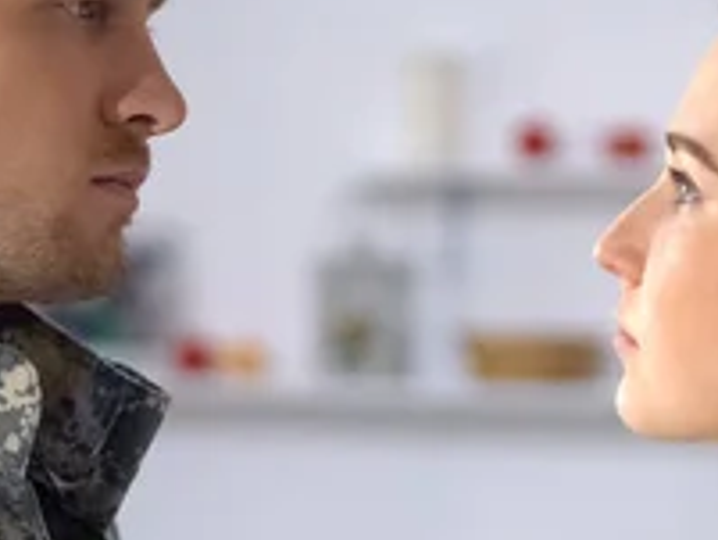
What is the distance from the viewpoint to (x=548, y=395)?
184 inches

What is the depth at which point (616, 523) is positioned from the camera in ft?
15.7

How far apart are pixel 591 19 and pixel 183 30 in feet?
2.55

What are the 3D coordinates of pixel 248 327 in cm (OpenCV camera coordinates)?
(-21, 11, 496)

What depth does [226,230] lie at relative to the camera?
4958mm

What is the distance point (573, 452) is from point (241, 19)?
103cm

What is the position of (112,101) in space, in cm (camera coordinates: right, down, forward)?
(-15, -10, 159)

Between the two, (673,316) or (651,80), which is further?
(651,80)

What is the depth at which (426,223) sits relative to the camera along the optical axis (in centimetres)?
488

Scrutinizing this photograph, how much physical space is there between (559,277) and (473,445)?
1.15 feet

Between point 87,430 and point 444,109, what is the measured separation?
3177mm

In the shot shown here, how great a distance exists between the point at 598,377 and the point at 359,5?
84 centimetres

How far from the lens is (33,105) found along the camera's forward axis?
61.2 inches

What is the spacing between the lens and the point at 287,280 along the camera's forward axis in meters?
4.94

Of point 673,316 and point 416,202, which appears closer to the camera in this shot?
point 673,316

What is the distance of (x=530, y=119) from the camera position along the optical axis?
4.83 m

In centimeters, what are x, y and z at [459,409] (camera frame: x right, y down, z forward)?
(18, 26, 481)

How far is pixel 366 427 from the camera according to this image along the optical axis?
490 centimetres

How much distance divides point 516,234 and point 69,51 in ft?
10.9

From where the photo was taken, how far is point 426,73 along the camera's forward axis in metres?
4.78

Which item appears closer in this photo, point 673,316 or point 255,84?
point 673,316
